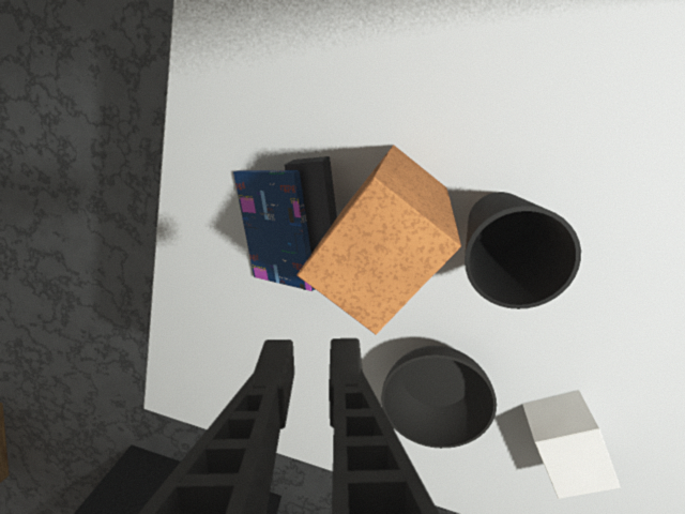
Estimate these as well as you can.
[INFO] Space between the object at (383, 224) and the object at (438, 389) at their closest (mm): 84 millimeters
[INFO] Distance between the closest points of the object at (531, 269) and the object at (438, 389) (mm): 80 millimeters
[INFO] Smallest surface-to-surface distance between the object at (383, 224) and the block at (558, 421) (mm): 195 millimeters
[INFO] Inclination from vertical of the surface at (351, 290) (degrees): 90°
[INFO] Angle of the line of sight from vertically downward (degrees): 23°
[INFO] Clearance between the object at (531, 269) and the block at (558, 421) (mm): 147 millimeters
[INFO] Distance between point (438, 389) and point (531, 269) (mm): 160 millimeters
